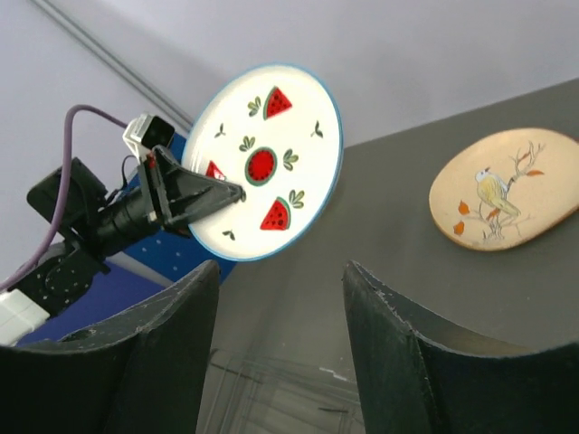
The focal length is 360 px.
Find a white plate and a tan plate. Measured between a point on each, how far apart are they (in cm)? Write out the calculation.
White plate: pixel (270, 130), depth ≈ 36.6 cm
Tan plate: pixel (509, 187), depth ≈ 49.3 cm
Gap across the image ≈ 33.3 cm
Depth gap = 49.3 - 36.6 = 12.7 cm
Straight-line distance = sqrt(gap across the image^2 + depth gap^2) = sqrt(33.3^2 + 12.7^2) = 35.6 cm
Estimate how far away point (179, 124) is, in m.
0.956
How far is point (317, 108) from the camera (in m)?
0.326
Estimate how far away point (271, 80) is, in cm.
36.6
